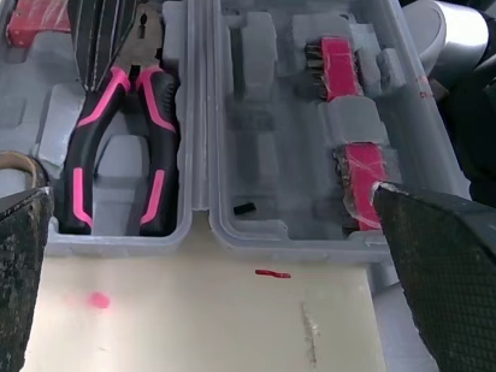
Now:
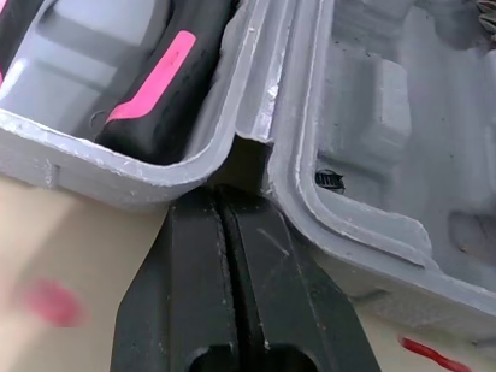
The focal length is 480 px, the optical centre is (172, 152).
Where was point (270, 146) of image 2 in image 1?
[208, 210]
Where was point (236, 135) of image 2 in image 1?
[193, 210]
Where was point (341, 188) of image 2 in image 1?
[254, 209]
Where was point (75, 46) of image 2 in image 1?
[113, 188]
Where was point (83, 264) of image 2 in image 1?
[152, 282]
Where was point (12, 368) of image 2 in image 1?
[139, 331]
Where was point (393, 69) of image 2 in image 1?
[264, 137]
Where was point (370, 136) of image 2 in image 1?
[260, 180]
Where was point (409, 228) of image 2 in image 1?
[273, 225]
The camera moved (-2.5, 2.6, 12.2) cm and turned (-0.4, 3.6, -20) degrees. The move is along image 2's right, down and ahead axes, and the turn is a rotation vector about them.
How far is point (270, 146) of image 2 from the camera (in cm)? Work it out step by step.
Match in image 1: (208, 210)
Lens distortion: small
With the camera's turn undone = (208, 210) rotated by (0.4, -3.6, 20) degrees = (157, 210)
Disparity in x = 157 - 270 = -113 px
Pixels from centre = 157 - 172 = -15 px
Depth = (focal length · move right - pixels from centre · move ahead) / disparity = (480 · (-2.5) - (-15) · 12.2) / (-113) = (-1200 - (-183)) / (-113) = -1017 / (-113) = 9.0 cm
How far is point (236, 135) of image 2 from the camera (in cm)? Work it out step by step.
Match in image 1: (193, 210)
Lens distortion: small
With the camera's turn undone = (193, 210) rotated by (0.4, -3.6, 20) degrees = (143, 205)
Disparity in x = 143 - 236 = -93 px
Pixels from centre = 143 - 172 = -29 px
Depth = (focal length · move right - pixels from centre · move ahead) / disparity = (480 · (-2.5) - (-29) · 12.2) / (-93) = (-1200 - (-353.8)) / (-93) = -846.2 / (-93) = 9.1 cm
